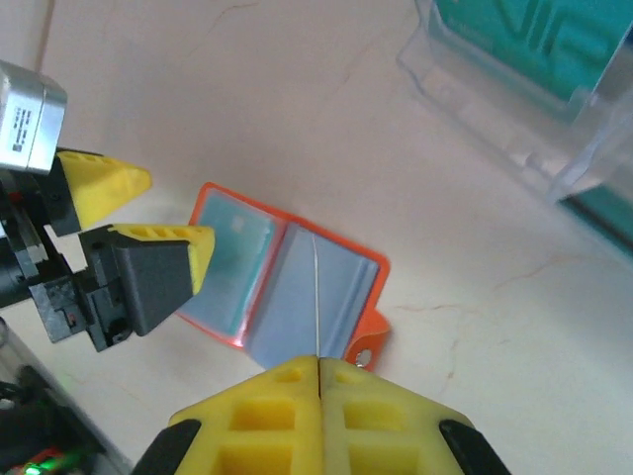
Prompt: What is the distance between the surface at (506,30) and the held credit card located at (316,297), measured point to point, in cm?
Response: 16.8

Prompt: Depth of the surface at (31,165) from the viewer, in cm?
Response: 18.1

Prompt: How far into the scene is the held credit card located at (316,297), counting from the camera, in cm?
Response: 24.1

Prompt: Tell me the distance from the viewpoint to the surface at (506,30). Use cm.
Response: 16.3

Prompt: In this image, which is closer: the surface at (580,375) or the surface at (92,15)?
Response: surface at (580,375)

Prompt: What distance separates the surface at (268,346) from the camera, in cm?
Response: 25.8

